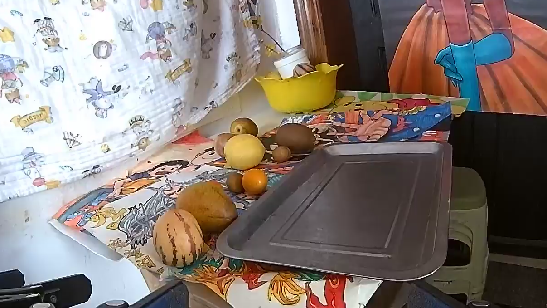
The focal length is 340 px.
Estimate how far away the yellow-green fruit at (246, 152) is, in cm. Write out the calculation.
True size: about 6.1 cm
Endpoints: (224, 152), (264, 152)
Apparent size = 264 - 224 = 40 px
Distance = focal length * true size / apparent size = 340 * 6.1 / 40 = 51.9 cm
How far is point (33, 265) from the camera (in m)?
0.44
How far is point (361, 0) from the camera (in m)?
0.93
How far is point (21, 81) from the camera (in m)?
0.36
